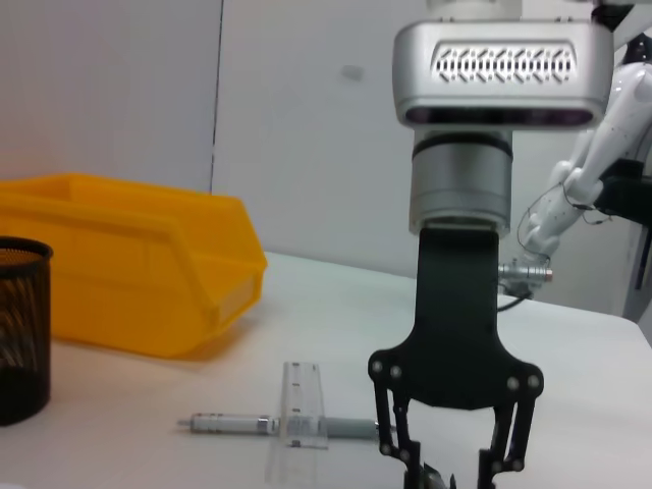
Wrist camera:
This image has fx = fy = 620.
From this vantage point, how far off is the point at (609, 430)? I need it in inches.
19.0

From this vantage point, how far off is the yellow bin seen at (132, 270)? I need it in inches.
19.4

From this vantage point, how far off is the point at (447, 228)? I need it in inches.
11.2

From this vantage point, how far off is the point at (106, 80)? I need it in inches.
26.6

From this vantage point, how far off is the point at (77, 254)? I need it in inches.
19.7

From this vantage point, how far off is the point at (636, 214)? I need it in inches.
73.6

